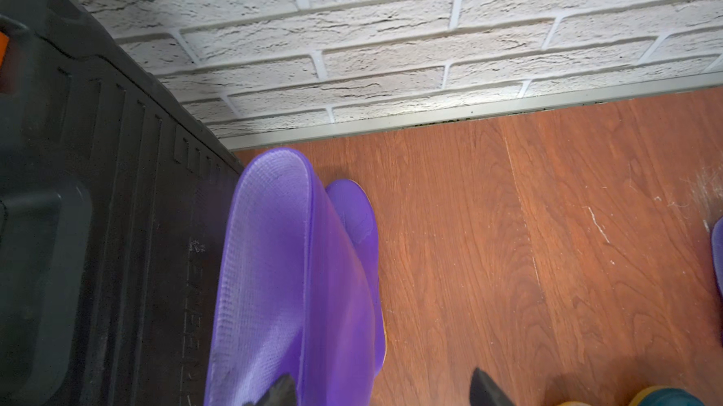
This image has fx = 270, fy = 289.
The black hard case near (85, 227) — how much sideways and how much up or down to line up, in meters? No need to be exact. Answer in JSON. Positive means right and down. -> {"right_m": -0.19, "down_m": -0.01}
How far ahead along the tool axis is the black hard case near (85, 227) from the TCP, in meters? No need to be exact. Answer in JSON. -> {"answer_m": 0.09}
